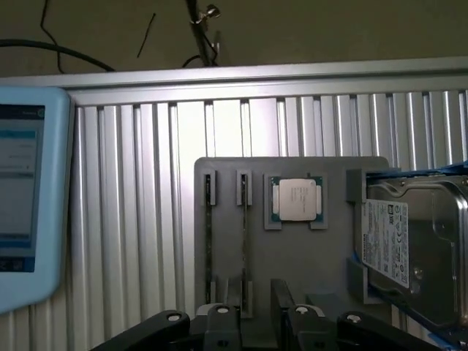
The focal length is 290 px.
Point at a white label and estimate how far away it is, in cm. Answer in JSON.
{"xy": [404, 245], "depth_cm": 20.9}
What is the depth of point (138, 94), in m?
0.32
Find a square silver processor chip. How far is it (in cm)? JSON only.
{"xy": [295, 199], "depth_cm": 29.1}
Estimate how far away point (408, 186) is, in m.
0.21
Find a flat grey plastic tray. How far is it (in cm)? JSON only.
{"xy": [292, 263], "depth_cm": 30.2}
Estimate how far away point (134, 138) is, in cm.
31.7
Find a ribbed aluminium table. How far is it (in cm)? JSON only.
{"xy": [131, 219], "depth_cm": 31.4}
